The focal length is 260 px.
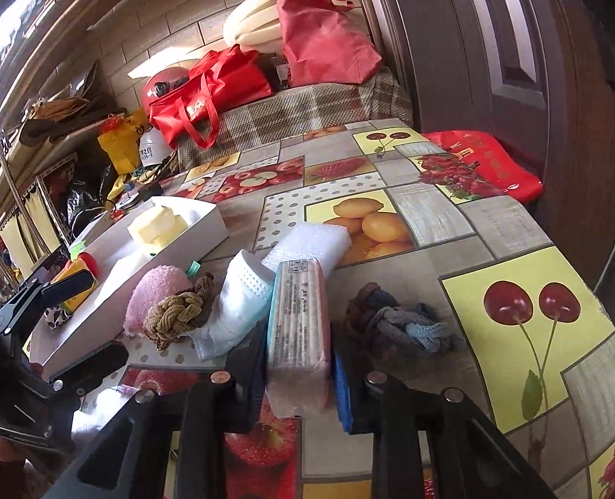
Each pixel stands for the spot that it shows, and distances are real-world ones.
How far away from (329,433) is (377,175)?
306mm

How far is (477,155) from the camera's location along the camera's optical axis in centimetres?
50.6

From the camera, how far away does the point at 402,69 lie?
0.598m

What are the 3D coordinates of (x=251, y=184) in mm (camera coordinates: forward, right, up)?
(423, -94, 112)

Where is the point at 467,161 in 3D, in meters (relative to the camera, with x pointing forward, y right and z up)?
(0.516, 0.390, 0.219)

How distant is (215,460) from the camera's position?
43 mm

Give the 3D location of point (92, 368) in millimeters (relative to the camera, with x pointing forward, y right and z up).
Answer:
(89, -112, -61)

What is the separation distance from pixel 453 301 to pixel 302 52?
2.324 ft

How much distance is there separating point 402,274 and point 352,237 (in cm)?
6.8

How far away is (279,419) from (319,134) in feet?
1.850

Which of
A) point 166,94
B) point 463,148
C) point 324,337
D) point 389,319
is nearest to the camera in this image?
point 324,337

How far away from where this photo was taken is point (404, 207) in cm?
25.6

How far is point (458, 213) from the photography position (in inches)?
8.64

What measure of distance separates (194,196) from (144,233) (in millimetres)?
221

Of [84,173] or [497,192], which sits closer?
[497,192]

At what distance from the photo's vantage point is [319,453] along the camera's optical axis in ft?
0.334

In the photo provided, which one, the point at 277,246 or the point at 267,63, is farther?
the point at 267,63

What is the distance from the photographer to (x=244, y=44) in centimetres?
61.5

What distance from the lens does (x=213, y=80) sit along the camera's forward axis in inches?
23.68

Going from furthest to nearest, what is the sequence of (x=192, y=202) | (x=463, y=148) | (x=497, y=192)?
(x=463, y=148) → (x=192, y=202) → (x=497, y=192)

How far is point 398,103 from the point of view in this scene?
596 mm

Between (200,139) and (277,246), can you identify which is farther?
(200,139)

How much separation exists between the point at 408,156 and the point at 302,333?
1.152ft
